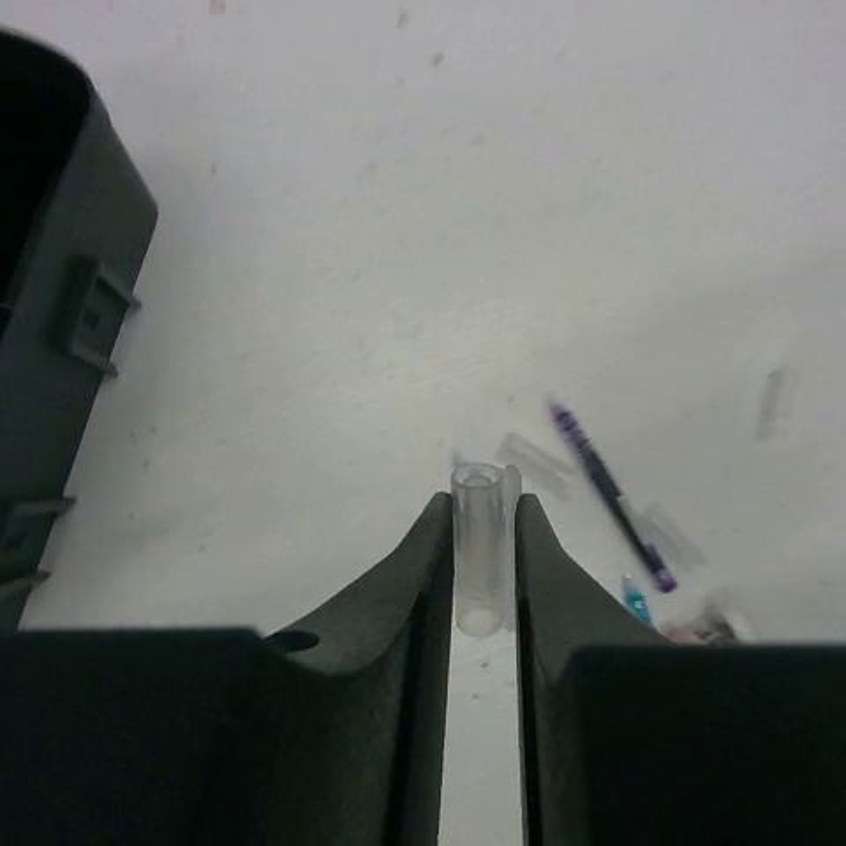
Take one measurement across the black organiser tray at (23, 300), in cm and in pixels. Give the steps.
Physical size ~ 18.7 cm
Opposite edges: (50, 48), (50, 533)
Apparent size = 533 - 48 = 485 px
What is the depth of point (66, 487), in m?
0.295
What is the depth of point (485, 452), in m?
0.344
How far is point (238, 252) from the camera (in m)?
0.321
